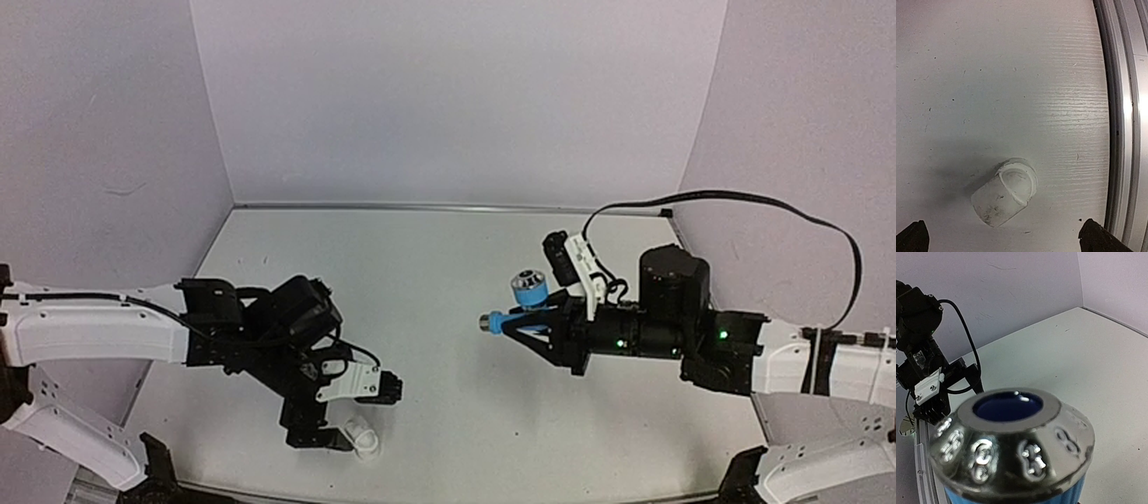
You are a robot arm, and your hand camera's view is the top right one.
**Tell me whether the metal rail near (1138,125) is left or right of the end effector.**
right

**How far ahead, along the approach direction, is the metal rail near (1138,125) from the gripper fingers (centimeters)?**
about 8.9 centimeters

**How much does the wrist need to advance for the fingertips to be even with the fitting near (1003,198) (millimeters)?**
about 37 millimeters

